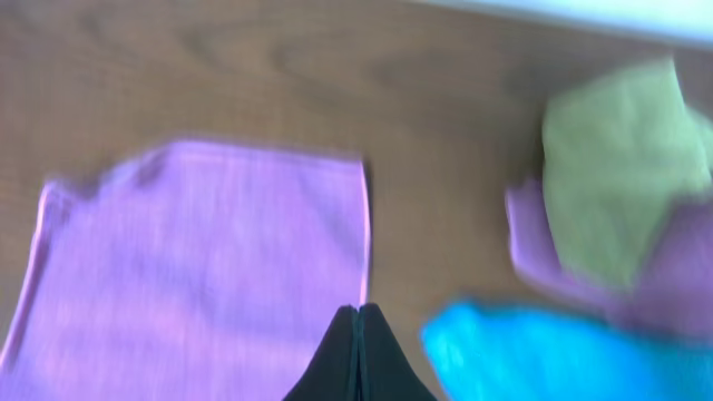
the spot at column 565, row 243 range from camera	29.9 cm.
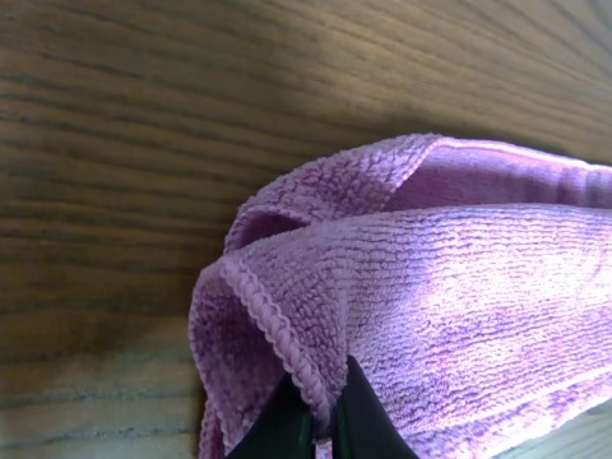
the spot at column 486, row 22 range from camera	17.3 cm.
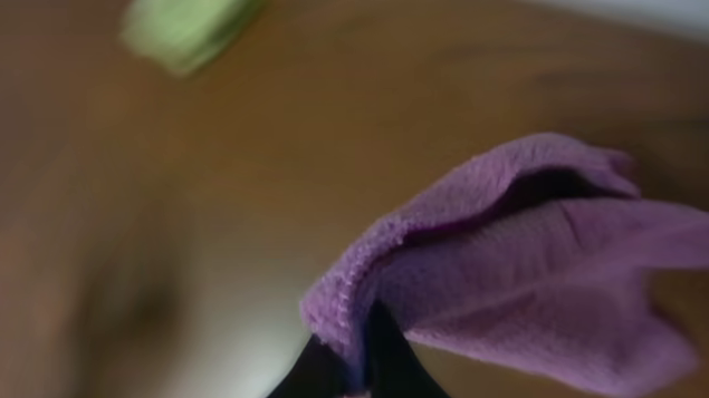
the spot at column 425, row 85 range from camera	37.4 cm.
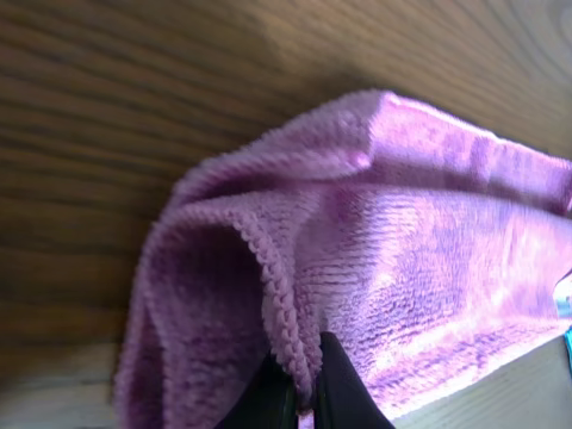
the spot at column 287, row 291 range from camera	8.2 cm.
